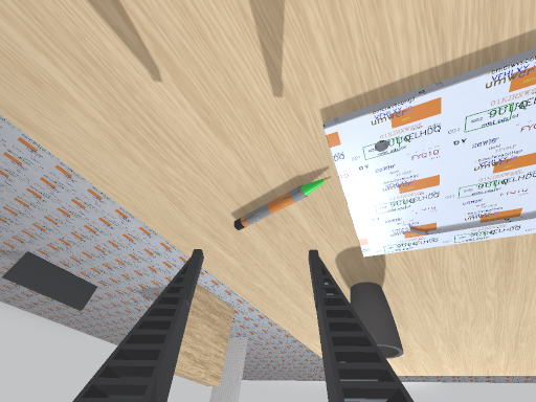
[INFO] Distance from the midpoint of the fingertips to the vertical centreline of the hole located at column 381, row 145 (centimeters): 8.7
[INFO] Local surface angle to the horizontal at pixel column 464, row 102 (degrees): 0
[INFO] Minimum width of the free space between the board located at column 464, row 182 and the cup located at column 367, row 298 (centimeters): 6.5
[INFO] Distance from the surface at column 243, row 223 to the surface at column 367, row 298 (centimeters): 17.2
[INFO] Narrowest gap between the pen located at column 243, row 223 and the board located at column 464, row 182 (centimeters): 0.5
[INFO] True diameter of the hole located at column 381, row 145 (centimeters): 0.9
